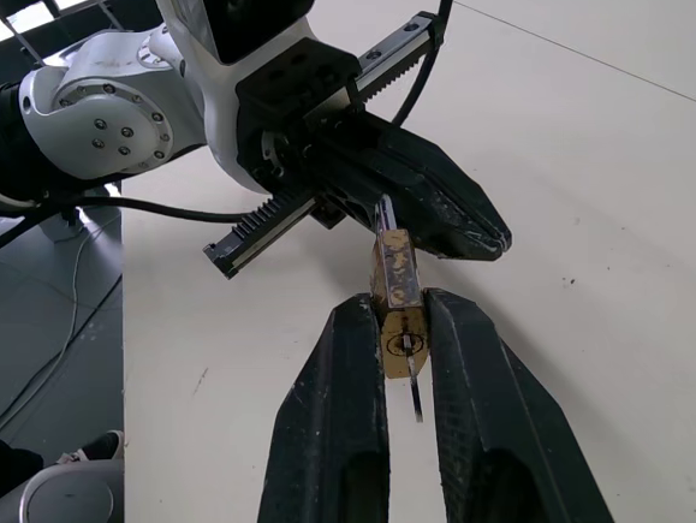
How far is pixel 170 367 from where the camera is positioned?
25.3cm

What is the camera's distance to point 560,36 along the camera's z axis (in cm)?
39.5

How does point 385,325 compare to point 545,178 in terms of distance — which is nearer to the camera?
point 385,325

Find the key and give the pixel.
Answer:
(415,397)

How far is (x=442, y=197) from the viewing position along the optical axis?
0.459 feet

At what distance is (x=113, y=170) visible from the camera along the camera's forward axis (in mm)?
237

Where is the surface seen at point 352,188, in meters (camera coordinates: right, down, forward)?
(0.002, -0.024, 0.155)

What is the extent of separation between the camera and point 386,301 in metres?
0.096

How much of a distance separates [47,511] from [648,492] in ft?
1.215

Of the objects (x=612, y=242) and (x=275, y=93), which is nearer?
(x=275, y=93)

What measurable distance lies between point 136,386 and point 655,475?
23.4 centimetres

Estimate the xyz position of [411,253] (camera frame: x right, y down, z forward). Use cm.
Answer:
(1.4, -0.2, 10.4)

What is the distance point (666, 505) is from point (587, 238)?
0.408 feet

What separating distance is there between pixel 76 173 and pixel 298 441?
0.744 ft

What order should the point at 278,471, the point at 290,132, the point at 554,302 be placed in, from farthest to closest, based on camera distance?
the point at 554,302 → the point at 290,132 → the point at 278,471

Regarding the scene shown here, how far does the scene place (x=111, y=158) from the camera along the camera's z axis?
0.229m

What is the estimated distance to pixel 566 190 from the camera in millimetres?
264

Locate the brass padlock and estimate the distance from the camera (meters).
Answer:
(396, 307), 0.093 meters

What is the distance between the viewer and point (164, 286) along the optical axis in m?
0.295
